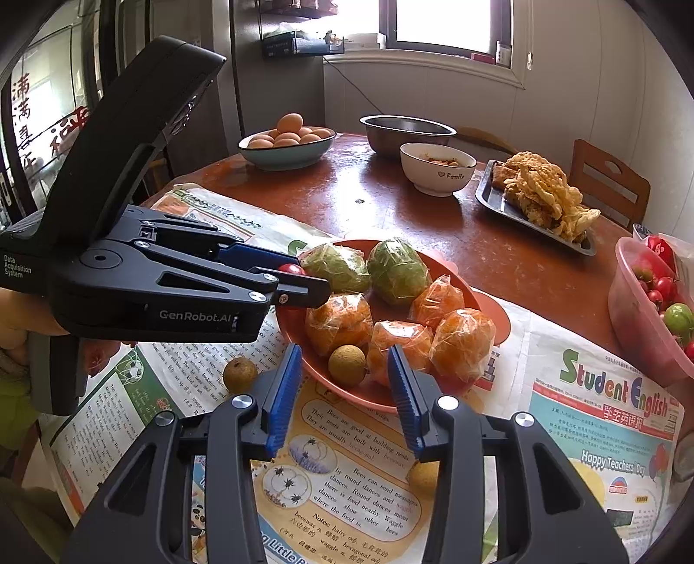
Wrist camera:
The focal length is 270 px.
Compute the depth of the spot at <492, 116> in camera coordinates. [cm]
approx. 83.6 cm
how far is the spot at <470, 258> from the spot at <272, 299> in real life
[cm]
approx. 21.5 cm
The spot at <407, 121>: less than 90 cm from camera?
yes
does the spot at <272, 299> sit further than 20 cm away from the lens
no
